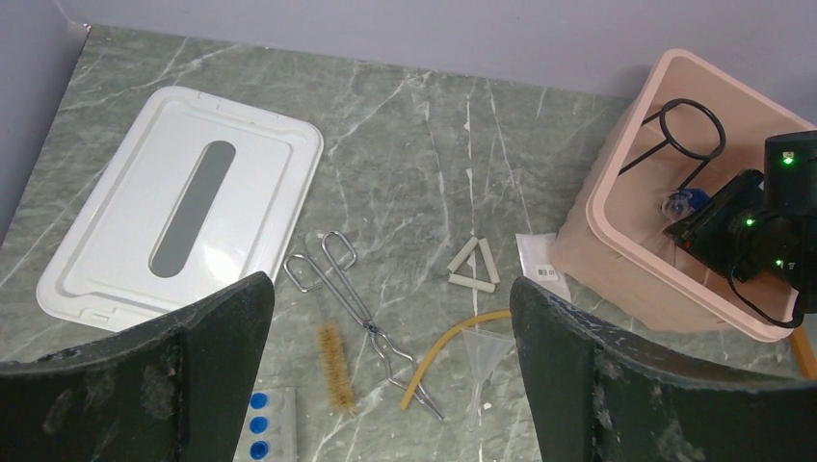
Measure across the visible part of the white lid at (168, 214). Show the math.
Physical span: about 21.6 cm
Endpoints: (95, 187), (283, 257)
Span in the image = sqrt((283 - 95)^2 + (257 - 187)^2) = 201 px
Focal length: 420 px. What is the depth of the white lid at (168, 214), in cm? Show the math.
Depth = focal length * physical span / span in the image = 420 * 21.6 / 201 = 45.1 cm
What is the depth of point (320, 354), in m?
0.43
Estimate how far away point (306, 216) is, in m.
0.49
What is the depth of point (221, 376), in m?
0.11
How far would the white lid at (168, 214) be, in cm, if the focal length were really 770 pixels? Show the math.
Depth = focal length * physical span / span in the image = 770 * 21.6 / 201 = 82.7 cm
